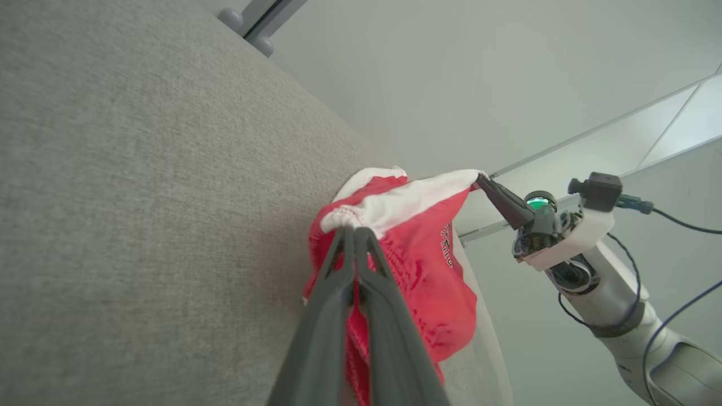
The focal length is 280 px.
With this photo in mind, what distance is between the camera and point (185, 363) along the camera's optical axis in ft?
0.327

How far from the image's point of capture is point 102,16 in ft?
0.449

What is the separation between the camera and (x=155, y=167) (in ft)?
0.408

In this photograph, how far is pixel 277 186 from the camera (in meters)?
0.195

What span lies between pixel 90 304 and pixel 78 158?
5.6 centimetres

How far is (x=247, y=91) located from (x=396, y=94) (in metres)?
0.570

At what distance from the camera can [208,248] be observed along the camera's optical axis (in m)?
0.128

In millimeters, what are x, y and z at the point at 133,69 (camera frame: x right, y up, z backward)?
(-119, 75, -139)

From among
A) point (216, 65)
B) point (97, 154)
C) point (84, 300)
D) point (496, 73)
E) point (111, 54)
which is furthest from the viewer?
point (496, 73)

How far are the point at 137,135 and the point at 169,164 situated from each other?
0.70 inches

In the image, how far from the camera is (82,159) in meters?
0.100

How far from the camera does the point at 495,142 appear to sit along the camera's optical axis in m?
0.991

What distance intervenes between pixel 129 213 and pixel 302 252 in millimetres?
98

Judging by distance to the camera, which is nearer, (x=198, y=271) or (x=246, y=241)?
(x=198, y=271)

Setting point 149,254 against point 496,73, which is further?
point 496,73

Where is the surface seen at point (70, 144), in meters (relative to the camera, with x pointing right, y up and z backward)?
(-0.109, 0.026, -0.098)

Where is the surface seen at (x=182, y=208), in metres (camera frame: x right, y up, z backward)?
(-0.083, 0.002, -0.126)

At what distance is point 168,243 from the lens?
11.4 cm

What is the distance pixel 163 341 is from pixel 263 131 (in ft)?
0.526

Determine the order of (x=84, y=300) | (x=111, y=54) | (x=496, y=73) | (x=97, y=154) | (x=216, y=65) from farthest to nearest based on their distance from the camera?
1. (x=496, y=73)
2. (x=216, y=65)
3. (x=111, y=54)
4. (x=97, y=154)
5. (x=84, y=300)

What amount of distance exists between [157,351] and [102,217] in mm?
52

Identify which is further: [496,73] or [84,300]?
[496,73]

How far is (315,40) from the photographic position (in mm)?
549
